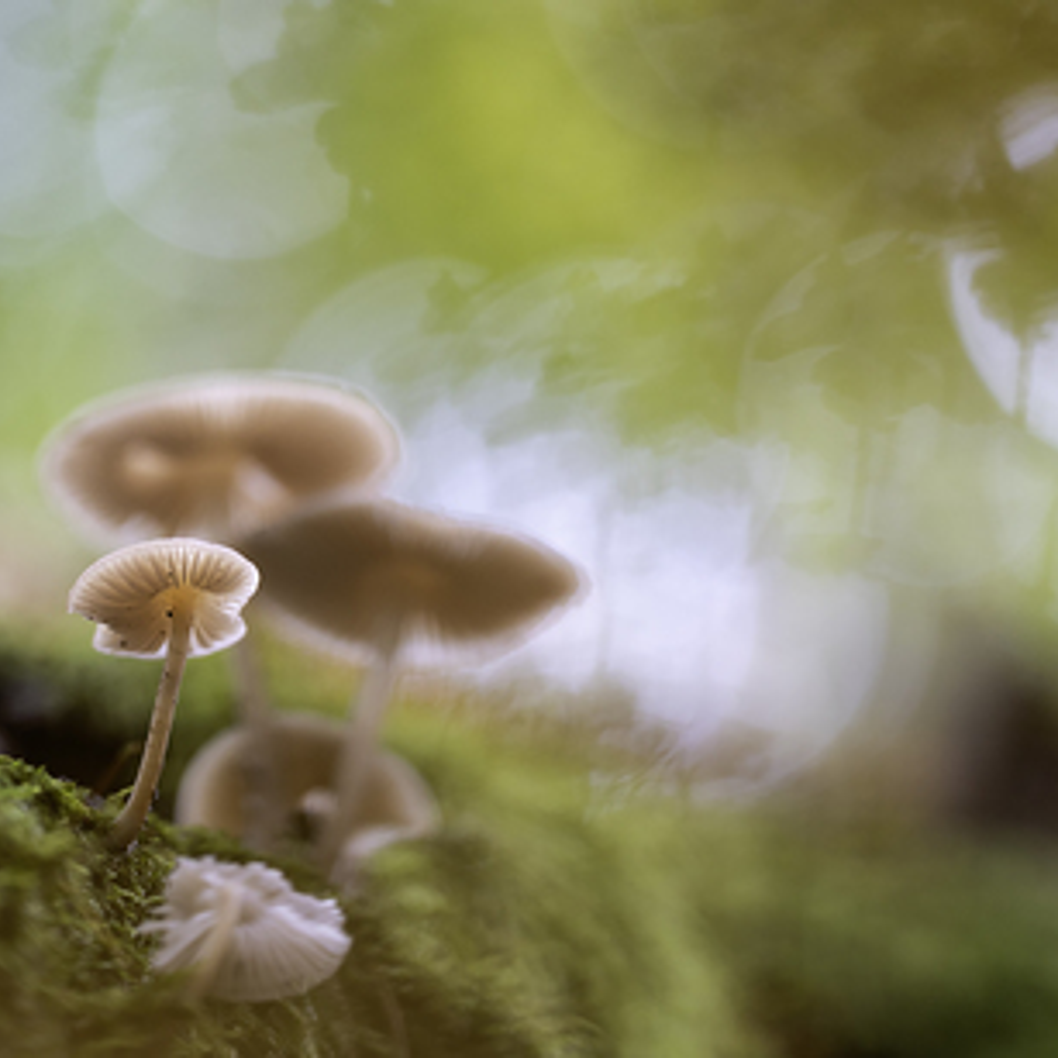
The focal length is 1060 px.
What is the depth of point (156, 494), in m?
0.102
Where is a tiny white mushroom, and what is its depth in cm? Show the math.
Position in the image: (167, 628)
Endpoints: (125, 846), (180, 539)
Apparent size = √((180 - 125)² + (846 - 539)²) = 312 px
Real size ≈ 2.0 cm
Distance = focal length · real size / apparent size = 1060 · 2.0 / 312 = 6.8 cm
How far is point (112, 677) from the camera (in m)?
0.120
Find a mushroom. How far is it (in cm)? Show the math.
Position in the image: (215, 477)
Endpoints: (43, 460), (384, 477)
Apparent size = √((384 - 43)² + (477 - 460)²) = 341 px
Real size ≈ 3.1 cm
Distance = focal length · real size / apparent size = 1060 · 3.1 / 341 = 9.6 cm
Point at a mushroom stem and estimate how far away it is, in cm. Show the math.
Position in the image: (156, 732)
Endpoints: (125, 846), (191, 604)
Apparent size = √((191 - 125)² + (846 - 604)²) = 251 px
Real size ≈ 1.6 cm
Distance = focal length · real size / apparent size = 1060 · 1.6 / 251 = 6.8 cm
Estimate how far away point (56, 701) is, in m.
0.116
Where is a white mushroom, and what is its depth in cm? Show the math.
Position in the image: (398, 604)
Endpoints: (318, 842), (487, 529)
Apparent size = √((487 - 318)² + (842 - 529)²) = 356 px
Real size ≈ 3.4 cm
Distance = focal length · real size / apparent size = 1060 · 3.4 / 356 = 10.1 cm
